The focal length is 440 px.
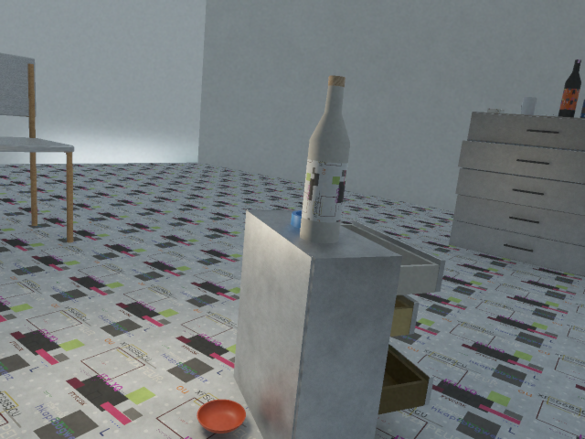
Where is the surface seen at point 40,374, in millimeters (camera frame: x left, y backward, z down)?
(614, -1079, 378)

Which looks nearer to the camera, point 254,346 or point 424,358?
point 254,346

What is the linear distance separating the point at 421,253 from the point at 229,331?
0.726m

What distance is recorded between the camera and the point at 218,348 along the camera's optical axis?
4.200 ft

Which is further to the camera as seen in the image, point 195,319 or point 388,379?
point 195,319

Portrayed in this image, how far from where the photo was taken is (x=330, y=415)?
2.657ft

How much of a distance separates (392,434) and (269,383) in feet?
1.043

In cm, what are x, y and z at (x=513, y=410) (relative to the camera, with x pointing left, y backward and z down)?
(-56.1, -112.4, 48.4)

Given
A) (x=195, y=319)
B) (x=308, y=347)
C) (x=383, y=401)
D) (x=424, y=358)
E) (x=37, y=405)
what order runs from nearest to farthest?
(x=308, y=347), (x=383, y=401), (x=37, y=405), (x=424, y=358), (x=195, y=319)

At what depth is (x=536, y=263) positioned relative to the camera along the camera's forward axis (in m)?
2.535

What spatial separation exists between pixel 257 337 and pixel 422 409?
1.524ft

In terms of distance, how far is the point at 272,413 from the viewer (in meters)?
0.884

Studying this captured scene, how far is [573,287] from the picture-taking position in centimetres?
219.8

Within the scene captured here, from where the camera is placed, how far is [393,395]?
894mm

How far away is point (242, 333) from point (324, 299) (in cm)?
40.2

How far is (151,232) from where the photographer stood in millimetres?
2435

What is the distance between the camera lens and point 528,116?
2477mm
